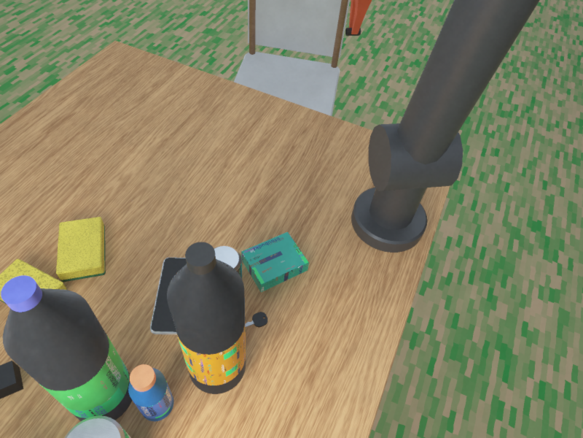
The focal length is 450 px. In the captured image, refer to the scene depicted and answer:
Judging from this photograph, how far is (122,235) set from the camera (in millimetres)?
840

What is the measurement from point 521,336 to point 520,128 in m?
1.337

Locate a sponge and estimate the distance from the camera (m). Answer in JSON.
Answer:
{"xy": [81, 249], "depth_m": 0.782}

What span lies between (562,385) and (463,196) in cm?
93.7

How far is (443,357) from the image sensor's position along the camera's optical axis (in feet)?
5.677

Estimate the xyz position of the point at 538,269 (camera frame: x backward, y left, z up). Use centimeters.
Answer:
(-201.4, -109.5, -22.5)

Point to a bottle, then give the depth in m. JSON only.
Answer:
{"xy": [150, 393], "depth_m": 0.578}

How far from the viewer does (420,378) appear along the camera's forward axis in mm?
1673

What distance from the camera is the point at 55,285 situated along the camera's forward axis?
732 millimetres

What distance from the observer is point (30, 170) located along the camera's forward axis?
921mm

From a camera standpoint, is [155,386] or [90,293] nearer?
[155,386]

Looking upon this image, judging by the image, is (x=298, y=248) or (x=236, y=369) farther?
(x=298, y=248)

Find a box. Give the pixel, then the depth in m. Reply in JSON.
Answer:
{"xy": [274, 261], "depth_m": 0.796}

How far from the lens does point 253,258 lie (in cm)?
79.7

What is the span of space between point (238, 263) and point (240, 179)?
12.52 inches

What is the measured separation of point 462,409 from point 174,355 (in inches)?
50.78

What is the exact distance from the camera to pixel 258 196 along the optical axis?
3.024 feet

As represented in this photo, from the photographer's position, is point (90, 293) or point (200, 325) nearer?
point (200, 325)

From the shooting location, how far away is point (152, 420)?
0.643m

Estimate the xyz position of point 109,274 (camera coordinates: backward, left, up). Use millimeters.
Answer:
(-788, 316, -97)
